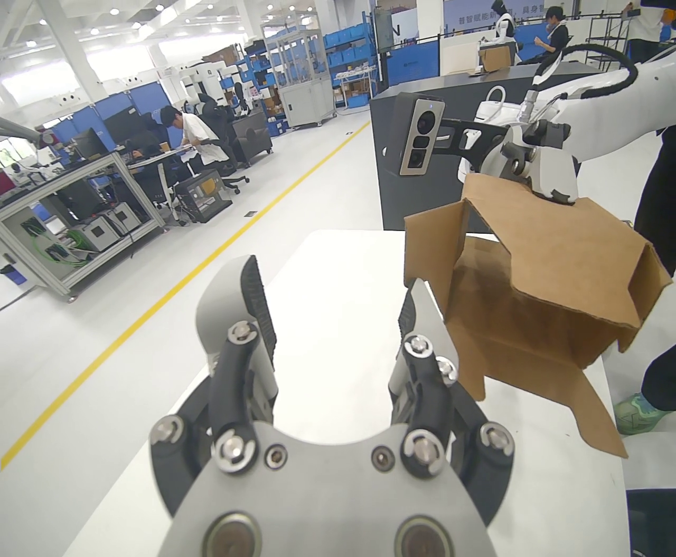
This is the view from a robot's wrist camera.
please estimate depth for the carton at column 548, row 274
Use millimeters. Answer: Roughly 90 mm.
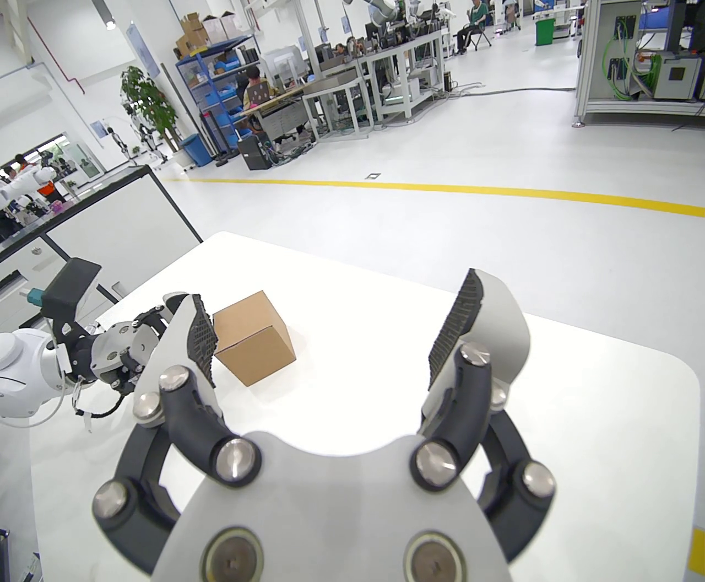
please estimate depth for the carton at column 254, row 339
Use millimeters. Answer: Roughly 332 mm.
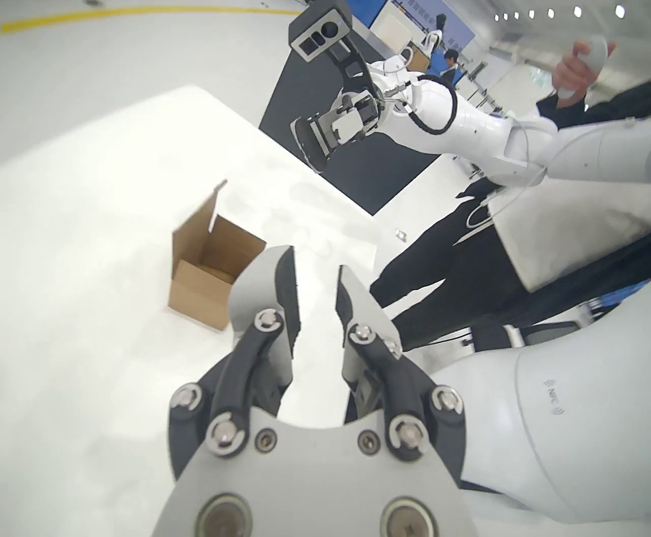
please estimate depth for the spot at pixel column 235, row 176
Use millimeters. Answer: Roughly 496 mm.
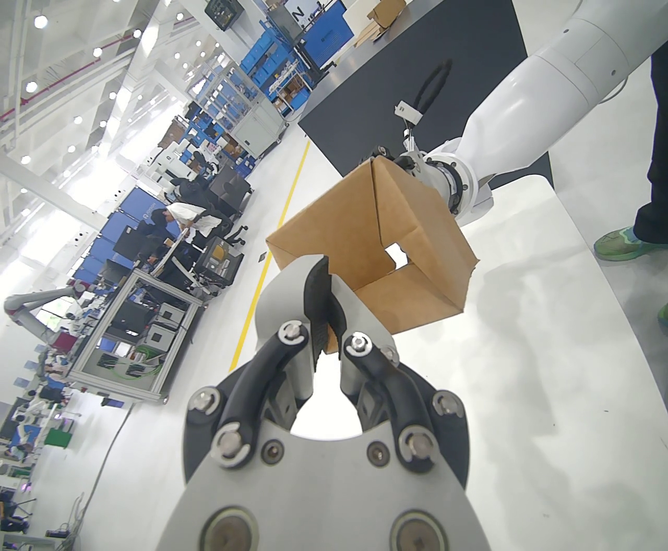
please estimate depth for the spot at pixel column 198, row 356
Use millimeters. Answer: Roughly 2554 mm.
